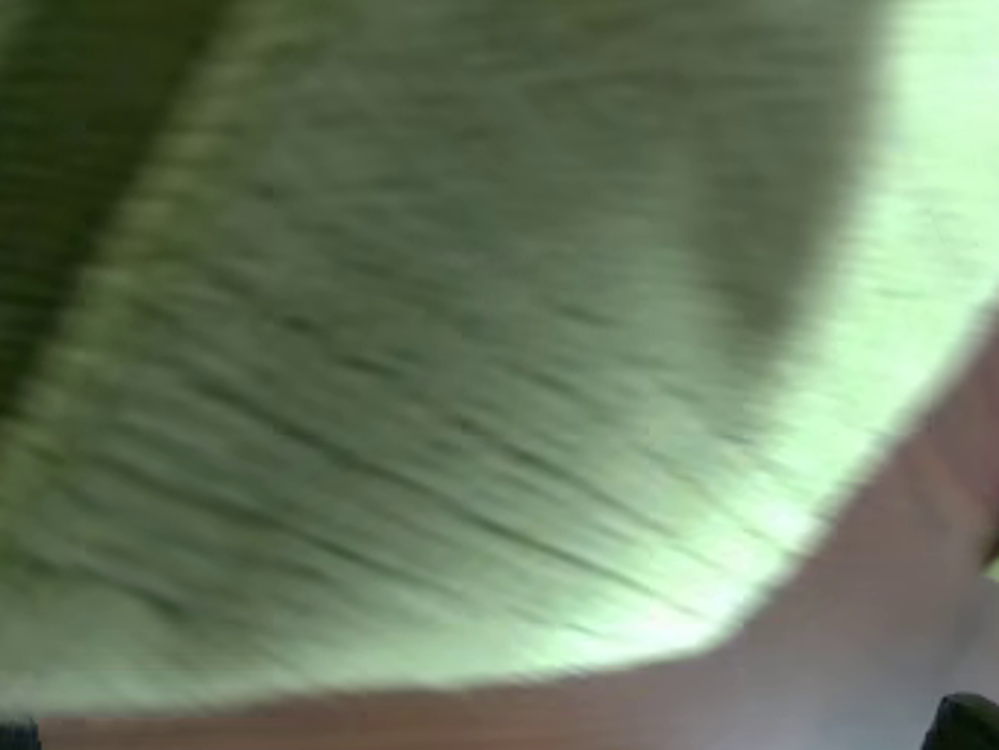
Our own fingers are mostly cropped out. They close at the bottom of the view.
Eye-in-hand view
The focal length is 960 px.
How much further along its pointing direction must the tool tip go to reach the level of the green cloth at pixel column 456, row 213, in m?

0.006 metres

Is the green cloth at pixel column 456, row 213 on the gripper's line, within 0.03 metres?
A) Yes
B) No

B

